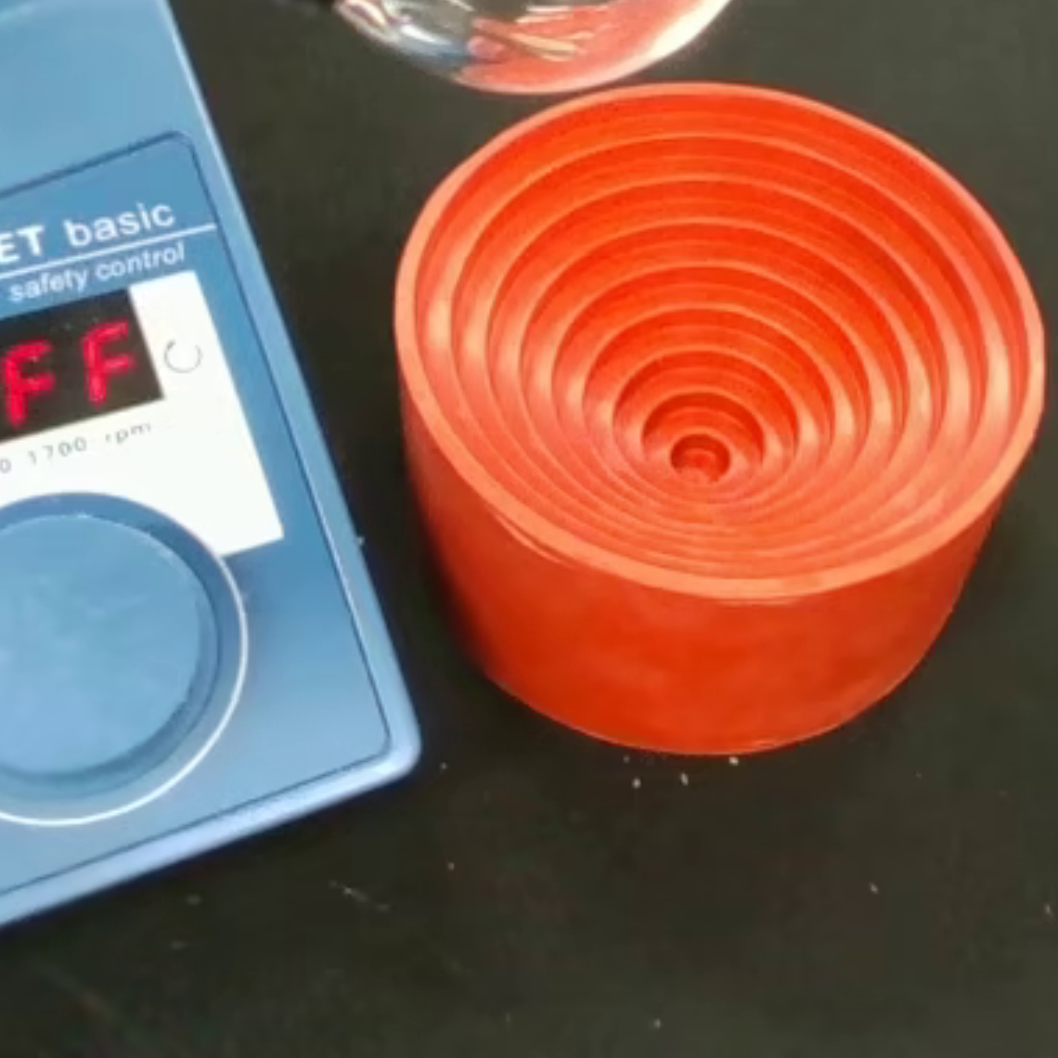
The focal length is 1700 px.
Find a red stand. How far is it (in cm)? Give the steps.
Pixel: (711, 407)
Edges: (719, 87), (719, 753)
Apparent span = 753 - 87 = 666 px
True span ≈ 10.7 cm
Distance = focal length × true span / apparent span = 1700 × 10.7 / 666 = 27.3 cm
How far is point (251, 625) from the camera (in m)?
0.221
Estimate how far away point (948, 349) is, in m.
0.263
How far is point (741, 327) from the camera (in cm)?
28.2
